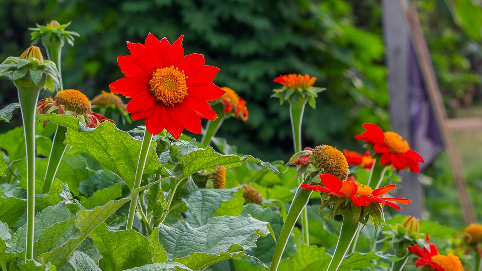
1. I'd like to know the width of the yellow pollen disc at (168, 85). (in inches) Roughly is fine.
1 inch.
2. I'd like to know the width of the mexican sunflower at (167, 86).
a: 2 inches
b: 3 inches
b: 3 inches
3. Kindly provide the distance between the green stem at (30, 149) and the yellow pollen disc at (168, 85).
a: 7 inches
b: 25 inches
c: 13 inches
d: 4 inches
d: 4 inches
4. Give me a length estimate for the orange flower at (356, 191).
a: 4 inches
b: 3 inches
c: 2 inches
b: 3 inches
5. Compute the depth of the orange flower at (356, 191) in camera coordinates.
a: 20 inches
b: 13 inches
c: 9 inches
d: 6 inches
a: 20 inches
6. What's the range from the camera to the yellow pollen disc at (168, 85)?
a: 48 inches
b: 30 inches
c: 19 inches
c: 19 inches
